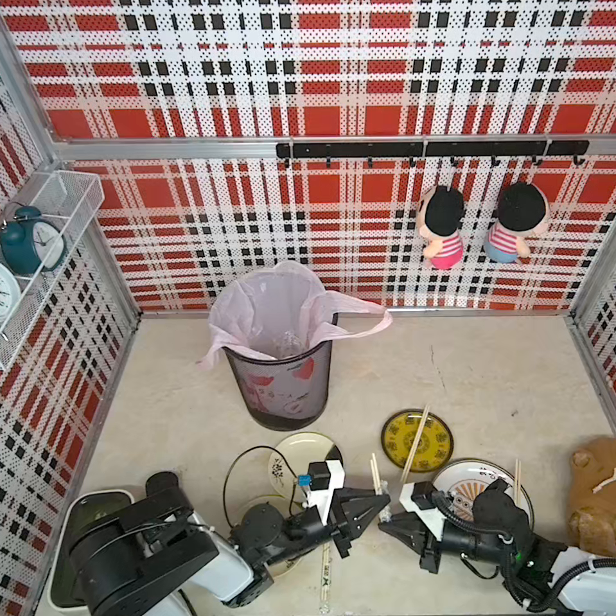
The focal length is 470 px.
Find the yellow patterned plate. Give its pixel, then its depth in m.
(434, 448), 0.982 m
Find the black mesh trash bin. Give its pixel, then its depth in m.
(280, 393), 0.888 m
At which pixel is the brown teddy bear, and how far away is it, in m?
(609, 515), 0.796 m
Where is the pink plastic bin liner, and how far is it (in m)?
(283, 309), 0.960 m
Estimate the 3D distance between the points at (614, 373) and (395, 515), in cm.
72.4
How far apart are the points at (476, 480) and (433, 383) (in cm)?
24.9
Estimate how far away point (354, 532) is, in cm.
71.1
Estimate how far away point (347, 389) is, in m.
1.09
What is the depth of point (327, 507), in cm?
67.0
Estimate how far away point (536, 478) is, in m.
0.94
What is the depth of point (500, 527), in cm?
61.9
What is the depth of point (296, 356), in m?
0.80
